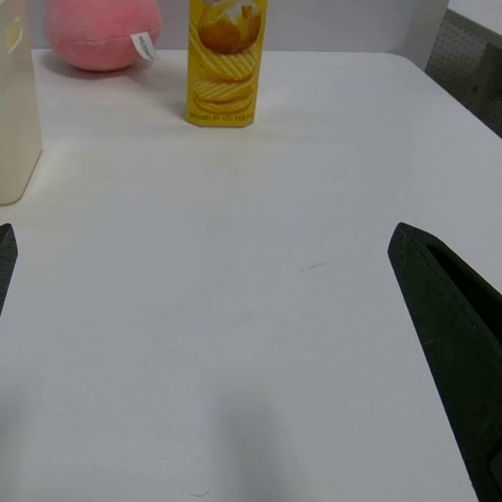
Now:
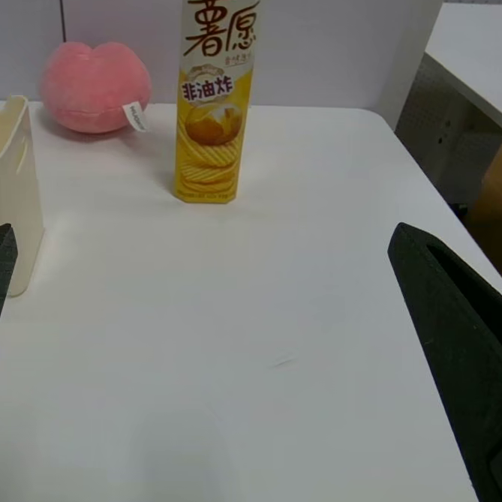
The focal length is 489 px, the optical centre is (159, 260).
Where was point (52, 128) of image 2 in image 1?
[56, 67]
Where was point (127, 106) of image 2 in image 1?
[135, 35]
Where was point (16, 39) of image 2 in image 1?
out of view
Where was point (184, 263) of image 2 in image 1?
[198, 178]
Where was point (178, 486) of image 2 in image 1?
[192, 384]
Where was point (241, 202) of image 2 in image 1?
[261, 127]
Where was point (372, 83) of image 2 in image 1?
[398, 23]
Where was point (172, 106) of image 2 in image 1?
[183, 51]
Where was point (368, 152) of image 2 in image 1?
[396, 87]
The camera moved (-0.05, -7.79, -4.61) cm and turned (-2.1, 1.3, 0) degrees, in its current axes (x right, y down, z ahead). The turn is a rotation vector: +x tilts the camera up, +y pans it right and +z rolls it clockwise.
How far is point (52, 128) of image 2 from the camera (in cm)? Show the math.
Same point in image 1: (56, 67)
Lens distortion: small
Corrected for the turn = (56, 67) rotated by (2.1, -1.3, 0) degrees = (43, 45)
Disparity in y = 45 - 128 = -83 px
Pixels from centre = 45 - 260 = -215 px
Depth = (focal length × move down - pixels from centre × move ahead) / disparity = (489 × (-7.79) - (-215) × (-4.61)) / (-83) = (-3809.31 - 991.15) / (-83) = -4800.46 / (-83) = 57.8 cm
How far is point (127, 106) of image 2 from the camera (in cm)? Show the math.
Same point in image 1: (135, 35)
Lens distortion: small
Corrected for the turn = (135, 35) rotated by (2.1, -1.3, 0) degrees = (123, 13)
Disparity in y = 13 - 106 = -93 px
Pixels from centre = 13 - 260 = -247 px
Depth = (focal length × move down - pixels from centre × move ahead) / disparity = (489 × (-7.79) - (-247) × (-4.61)) / (-93) = (-3809.31 - 1138.67) / (-93) = -4947.98 / (-93) = 53.2 cm
